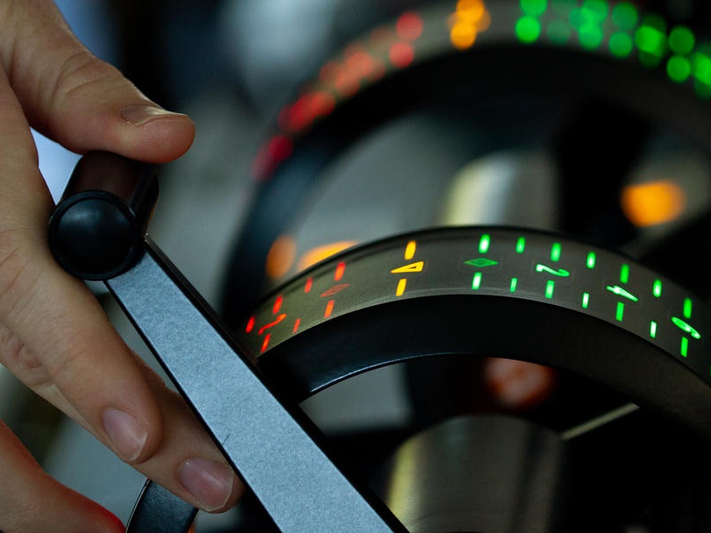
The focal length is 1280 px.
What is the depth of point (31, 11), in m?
0.318
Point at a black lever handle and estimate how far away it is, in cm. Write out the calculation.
Location: (103, 216)
Opposite edges: (77, 276), (128, 159)
Size in pixels = sqrt((128 - 77)^2 + (276 - 159)^2) = 128 px
Physical size ≈ 2.6 cm
Depth = focal length * physical size / size in pixels = 1280 * 2.6 / 128 = 26.0 cm
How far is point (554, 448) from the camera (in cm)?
29.7
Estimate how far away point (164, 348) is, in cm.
26.4
